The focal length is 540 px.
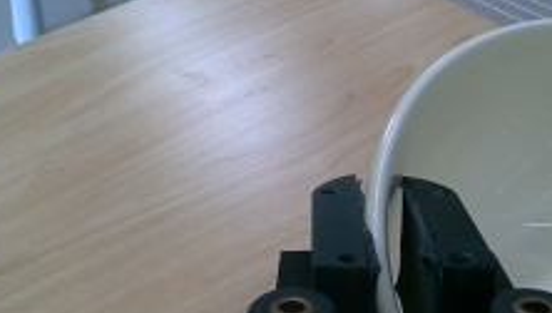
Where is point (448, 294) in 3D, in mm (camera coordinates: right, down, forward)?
(22, 18, 67)

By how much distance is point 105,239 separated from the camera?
27.8 centimetres

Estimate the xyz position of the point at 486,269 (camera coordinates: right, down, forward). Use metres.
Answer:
(0.027, 0.014, 0.066)

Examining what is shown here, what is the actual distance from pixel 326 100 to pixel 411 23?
0.316ft

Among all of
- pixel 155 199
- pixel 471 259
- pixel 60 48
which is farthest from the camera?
pixel 60 48

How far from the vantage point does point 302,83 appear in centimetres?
34.3

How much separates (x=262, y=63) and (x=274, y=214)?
13.9cm

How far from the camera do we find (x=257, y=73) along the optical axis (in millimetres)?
362

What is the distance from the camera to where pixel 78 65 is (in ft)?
1.38

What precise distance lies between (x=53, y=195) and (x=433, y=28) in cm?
25.7

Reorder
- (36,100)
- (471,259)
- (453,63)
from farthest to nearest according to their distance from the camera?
(36,100), (453,63), (471,259)

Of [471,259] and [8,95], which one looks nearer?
[471,259]

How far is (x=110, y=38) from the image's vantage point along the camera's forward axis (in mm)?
442

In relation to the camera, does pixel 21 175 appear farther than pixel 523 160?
Yes

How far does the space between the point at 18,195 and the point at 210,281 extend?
0.14m

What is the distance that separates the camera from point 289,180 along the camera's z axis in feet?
0.92

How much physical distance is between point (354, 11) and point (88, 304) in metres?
0.27

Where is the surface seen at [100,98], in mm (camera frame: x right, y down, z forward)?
(-116, -38, 380)

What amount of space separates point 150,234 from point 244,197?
0.05 meters

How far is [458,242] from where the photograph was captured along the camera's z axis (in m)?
0.07

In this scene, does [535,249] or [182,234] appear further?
[182,234]

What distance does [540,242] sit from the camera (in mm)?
136

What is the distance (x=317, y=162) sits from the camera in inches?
11.28
